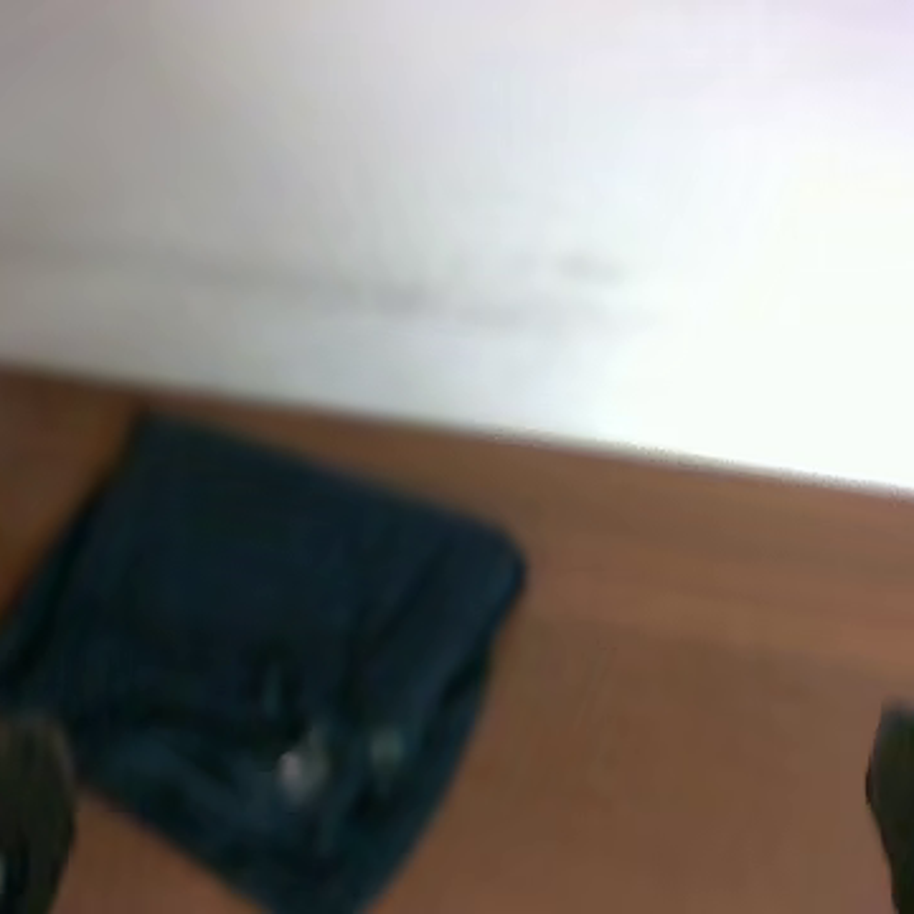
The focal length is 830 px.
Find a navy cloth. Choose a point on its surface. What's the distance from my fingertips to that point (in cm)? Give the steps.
Where the fingertips would meet: pixel (468, 751), depth ~ 9.5 cm
Navy cloth: pixel (247, 633), depth ~ 50.3 cm
Forward = object depth - fingertip depth = 50.3 - 9.5 = 40.8 cm
Right of the fingertips ~ -13.9 cm
Down from the fingertips ~ 7.2 cm
Total distance = sqrt(forward**2 + right**2 + down**2) = sqrt(40.8**2 + (-13.9)**2 + 7.2**2) = 43.7 cm
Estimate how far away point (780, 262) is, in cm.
48.2
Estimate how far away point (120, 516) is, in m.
0.538
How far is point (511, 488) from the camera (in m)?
0.619
